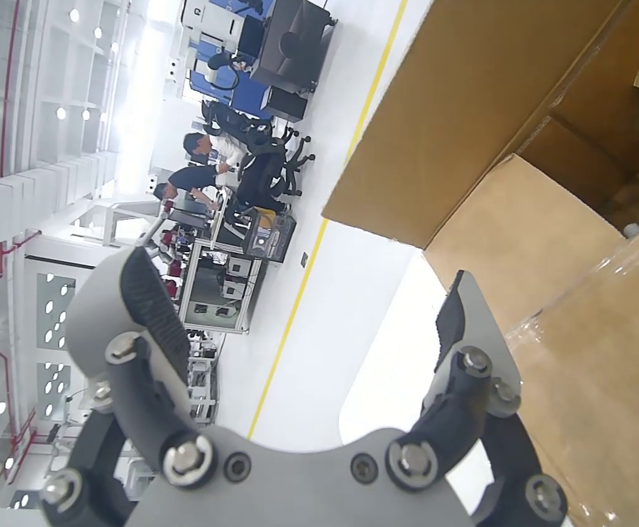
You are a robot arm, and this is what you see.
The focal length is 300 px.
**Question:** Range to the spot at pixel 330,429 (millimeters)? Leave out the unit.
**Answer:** 1793

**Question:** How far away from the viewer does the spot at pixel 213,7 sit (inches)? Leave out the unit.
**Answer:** 113.5

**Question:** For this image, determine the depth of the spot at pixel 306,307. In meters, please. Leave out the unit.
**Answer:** 2.402

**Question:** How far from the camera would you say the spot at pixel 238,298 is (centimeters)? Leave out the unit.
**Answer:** 371.9

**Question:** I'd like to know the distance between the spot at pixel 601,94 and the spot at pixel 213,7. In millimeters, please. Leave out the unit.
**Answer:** 3909

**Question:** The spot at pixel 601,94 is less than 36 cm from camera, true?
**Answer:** yep

